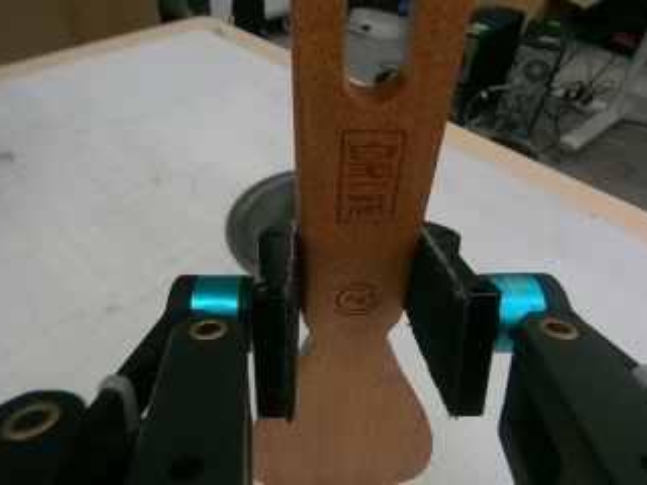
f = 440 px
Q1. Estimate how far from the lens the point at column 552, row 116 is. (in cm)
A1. 181.9 centimeters

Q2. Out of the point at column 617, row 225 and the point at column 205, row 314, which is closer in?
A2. the point at column 205, row 314

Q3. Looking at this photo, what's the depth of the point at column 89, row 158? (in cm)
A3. 41.3 centimeters

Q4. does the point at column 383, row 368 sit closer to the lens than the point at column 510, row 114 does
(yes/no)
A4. yes

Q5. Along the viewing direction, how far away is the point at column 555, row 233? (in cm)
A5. 36.1 centimeters

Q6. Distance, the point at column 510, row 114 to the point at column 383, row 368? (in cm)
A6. 175.8 centimeters

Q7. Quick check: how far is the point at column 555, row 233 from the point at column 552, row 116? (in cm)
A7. 171.7 centimeters

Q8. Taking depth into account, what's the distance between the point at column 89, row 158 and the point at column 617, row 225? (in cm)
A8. 47.7 centimeters

